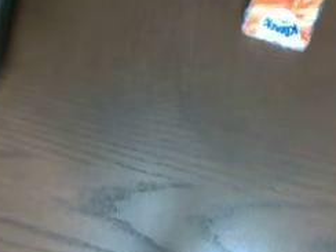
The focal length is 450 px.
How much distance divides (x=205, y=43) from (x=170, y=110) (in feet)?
0.209

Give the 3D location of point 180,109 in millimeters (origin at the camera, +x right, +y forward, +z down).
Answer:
(12, 379, -14)

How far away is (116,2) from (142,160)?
135 millimetres

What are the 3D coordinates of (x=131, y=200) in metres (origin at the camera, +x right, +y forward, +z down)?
(-0.031, 0.395, 0.065)

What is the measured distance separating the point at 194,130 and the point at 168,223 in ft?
0.282

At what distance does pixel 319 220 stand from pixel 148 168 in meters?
0.155

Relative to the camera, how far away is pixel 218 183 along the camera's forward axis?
383mm

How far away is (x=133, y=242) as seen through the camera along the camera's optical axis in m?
0.400

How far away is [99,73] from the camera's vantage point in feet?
1.259

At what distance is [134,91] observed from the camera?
1.254ft

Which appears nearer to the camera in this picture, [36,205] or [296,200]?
[296,200]

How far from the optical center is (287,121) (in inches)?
14.53

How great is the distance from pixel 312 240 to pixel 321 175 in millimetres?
58

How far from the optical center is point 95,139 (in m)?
0.392

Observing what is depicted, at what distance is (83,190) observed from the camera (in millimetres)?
400

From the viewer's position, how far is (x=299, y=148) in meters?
0.370

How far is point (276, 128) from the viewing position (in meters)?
0.371

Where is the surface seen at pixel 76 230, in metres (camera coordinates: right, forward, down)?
(-0.080, 0.405, 0.093)

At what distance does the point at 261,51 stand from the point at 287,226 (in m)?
0.152
